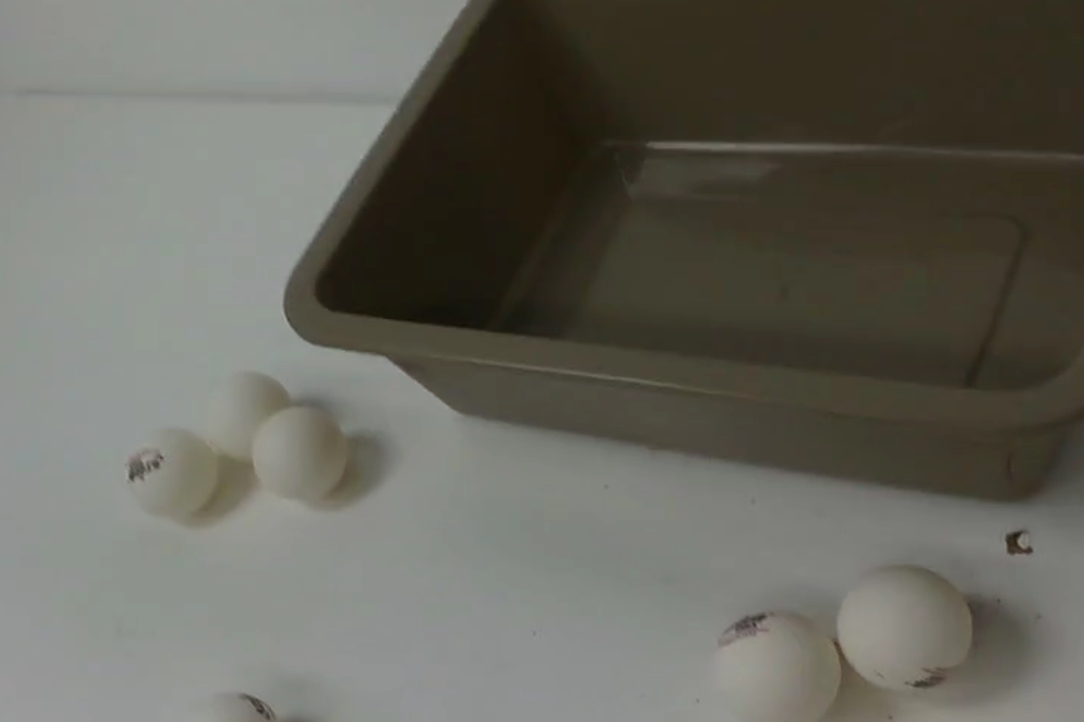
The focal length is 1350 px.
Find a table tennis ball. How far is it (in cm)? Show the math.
Location: (903, 623)
Endpoints: (837, 627), (972, 627)
Span in pixels = 972 - 837 = 135 px
True span ≈ 4.0 cm
Distance from the camera = focal length × true span / span in pixels = 1350 × 4.0 / 135 = 40.0 cm
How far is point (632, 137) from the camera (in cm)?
64.5
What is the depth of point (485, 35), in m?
0.601
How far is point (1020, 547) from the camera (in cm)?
45.5
